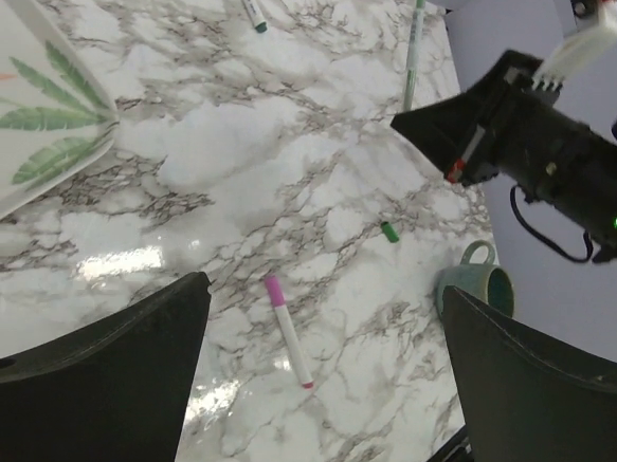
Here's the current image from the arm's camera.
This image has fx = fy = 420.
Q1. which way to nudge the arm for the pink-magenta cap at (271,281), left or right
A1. Left

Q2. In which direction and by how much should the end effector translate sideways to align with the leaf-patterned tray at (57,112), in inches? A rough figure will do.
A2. 8 in to the left

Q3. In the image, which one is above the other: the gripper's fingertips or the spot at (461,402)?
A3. The gripper's fingertips

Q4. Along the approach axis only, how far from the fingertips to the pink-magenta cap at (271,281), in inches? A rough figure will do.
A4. 6 in

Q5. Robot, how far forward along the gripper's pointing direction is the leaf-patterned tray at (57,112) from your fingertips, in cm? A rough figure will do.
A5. 19 cm

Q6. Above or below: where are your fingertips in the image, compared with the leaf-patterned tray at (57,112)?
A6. Below

